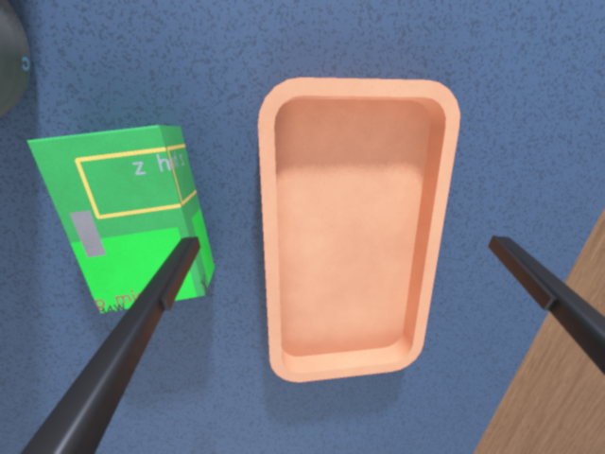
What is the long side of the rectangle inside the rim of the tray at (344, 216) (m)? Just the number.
0.157
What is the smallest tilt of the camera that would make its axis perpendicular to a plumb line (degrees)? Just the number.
70
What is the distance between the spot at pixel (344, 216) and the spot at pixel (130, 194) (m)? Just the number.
0.104
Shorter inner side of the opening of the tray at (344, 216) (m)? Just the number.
0.083
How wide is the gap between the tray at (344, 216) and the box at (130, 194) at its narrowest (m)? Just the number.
0.030
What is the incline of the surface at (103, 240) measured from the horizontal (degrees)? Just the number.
0
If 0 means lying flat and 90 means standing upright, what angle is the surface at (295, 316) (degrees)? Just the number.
0
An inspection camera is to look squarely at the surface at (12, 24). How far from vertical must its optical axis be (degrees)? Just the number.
90
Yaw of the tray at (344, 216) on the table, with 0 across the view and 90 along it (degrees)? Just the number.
90
